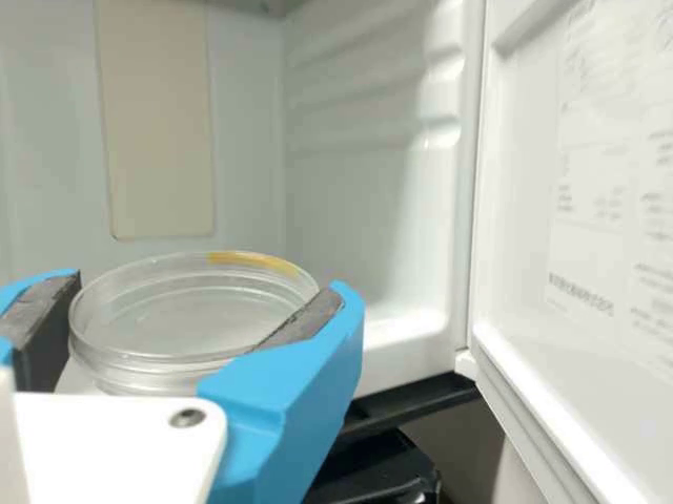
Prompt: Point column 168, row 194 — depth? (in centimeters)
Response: About 45.4 cm.

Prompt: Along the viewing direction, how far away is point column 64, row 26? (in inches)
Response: About 15.3 in.

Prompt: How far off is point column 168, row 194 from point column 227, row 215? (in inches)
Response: About 2.4 in.

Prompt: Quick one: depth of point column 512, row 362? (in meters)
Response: About 0.263 m.

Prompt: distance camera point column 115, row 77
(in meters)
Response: About 0.416 m.

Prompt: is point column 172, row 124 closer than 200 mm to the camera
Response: No.

